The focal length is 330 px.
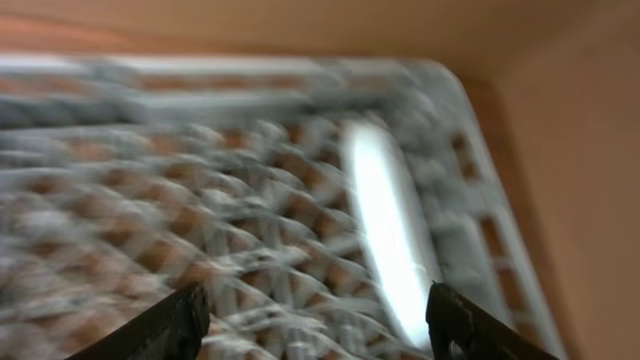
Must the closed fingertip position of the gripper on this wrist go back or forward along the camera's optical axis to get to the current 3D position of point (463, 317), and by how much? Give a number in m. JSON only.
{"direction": "back", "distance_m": 0.022}

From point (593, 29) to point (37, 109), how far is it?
1.927 ft

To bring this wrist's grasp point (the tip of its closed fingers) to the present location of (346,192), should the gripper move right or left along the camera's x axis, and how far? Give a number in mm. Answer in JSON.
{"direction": "right", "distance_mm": 33}

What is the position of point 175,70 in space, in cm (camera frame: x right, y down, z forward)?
(-11.6, -8.9, 26.5)

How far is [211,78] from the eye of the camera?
28.3 centimetres

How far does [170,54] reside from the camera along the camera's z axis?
1.185 feet

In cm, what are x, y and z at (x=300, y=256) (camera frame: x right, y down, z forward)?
(-1.6, 7.8, 32.6)

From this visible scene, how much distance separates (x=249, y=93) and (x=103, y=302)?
0.222 meters

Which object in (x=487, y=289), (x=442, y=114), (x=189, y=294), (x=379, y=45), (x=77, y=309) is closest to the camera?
(x=189, y=294)

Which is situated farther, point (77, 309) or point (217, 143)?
point (217, 143)

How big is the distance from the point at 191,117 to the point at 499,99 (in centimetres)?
44.4

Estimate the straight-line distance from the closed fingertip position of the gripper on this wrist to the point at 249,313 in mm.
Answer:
226

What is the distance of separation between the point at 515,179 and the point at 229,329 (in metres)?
0.413

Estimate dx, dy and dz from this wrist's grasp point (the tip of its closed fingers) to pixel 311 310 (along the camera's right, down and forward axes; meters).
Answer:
(-0.005, 0.092, 0.218)

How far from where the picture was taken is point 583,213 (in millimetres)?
395

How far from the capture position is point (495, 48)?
45.5cm

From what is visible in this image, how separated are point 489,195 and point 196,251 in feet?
0.976

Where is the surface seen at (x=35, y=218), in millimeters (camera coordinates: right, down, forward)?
(-232, 33, 265)

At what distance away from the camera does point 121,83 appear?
254 millimetres

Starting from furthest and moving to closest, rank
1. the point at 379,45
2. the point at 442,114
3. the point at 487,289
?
the point at 379,45 > the point at 442,114 > the point at 487,289

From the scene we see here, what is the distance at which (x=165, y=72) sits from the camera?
0.263 m

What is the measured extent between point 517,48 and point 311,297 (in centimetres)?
43.2

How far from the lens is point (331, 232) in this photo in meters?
0.342

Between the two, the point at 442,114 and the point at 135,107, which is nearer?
the point at 135,107

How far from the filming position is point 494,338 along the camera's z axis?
2.45 inches

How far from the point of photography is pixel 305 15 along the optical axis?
1.209 feet

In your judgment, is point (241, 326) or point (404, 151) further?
point (404, 151)
